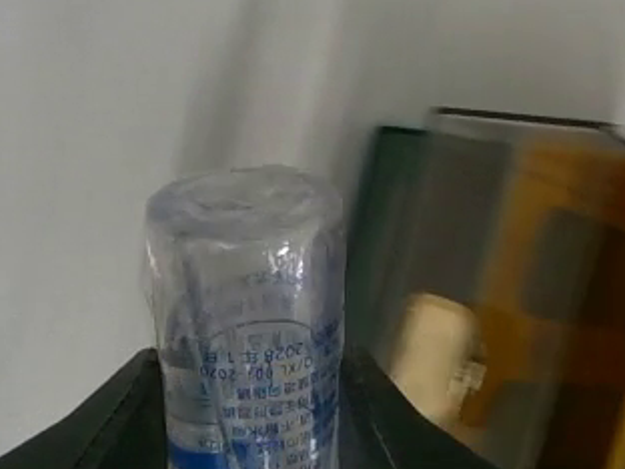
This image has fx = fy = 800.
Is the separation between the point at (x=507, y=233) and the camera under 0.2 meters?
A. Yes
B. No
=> B
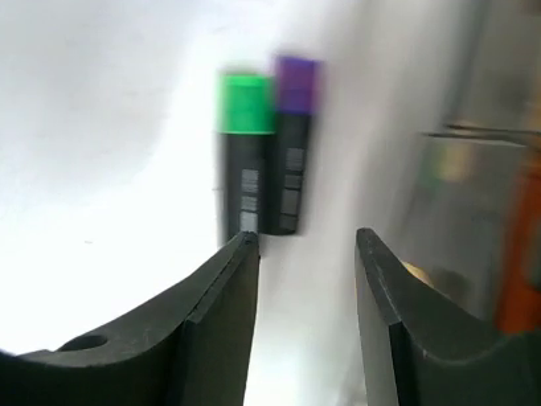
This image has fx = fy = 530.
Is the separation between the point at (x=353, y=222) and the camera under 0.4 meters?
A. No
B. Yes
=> B
